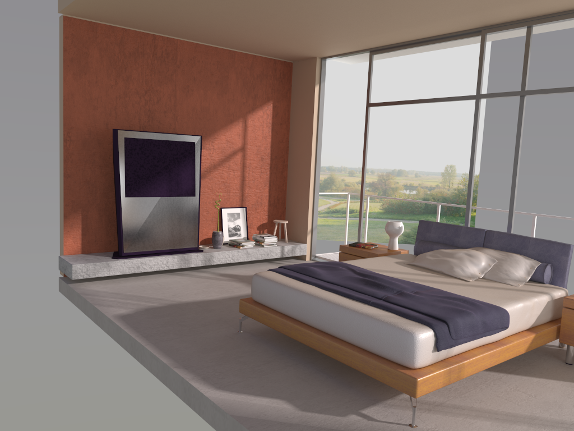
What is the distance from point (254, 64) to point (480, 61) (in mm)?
3373

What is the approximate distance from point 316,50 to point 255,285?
4128 millimetres

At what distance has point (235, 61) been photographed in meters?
7.37

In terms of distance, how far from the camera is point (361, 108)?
24.2 metres

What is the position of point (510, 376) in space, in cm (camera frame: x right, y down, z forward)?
(174, 124, 385)

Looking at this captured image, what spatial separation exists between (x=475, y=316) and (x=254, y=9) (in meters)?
3.83

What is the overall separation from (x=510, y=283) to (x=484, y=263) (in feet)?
1.06

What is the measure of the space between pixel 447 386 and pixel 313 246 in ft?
14.6

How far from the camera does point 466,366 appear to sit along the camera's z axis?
3332mm

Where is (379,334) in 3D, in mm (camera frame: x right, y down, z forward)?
(607, 784, 3273)

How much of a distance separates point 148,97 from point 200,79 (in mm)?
830

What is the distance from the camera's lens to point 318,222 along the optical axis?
24.9 m

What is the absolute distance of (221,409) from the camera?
10.3 feet

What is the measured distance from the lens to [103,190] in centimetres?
639

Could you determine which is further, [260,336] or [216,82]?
[216,82]

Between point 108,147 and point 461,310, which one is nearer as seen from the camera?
point 461,310

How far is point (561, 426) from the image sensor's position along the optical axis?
10.3 ft

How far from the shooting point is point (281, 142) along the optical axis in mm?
8070

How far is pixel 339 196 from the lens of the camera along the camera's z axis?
24.7 meters

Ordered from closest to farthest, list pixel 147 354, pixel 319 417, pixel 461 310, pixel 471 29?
pixel 319 417 < pixel 461 310 < pixel 147 354 < pixel 471 29

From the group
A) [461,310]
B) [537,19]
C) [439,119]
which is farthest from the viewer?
[439,119]

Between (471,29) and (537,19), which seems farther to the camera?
(471,29)

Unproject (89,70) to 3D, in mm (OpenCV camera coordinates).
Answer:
(-2423, -1775, 6114)
